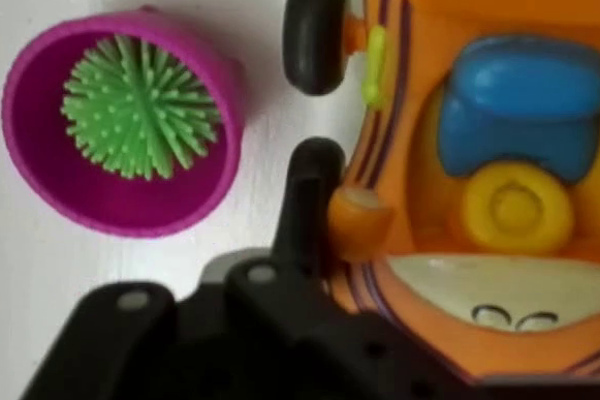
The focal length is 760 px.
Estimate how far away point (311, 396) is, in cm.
9.6
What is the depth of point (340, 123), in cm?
21.3
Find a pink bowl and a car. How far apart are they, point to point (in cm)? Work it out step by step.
Pink bowl: pixel (111, 204), depth ≈ 19.7 cm
Car: pixel (547, 33), depth ≈ 12.9 cm
Difference across the image ≈ 10.4 cm
Depth difference = 19.7 − 12.9 = 6.8 cm
Straight-line distance = √(difference across the image² + depth difference²) = √(10.4² + 6.8²) = 12.4 cm
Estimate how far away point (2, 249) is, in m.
0.244
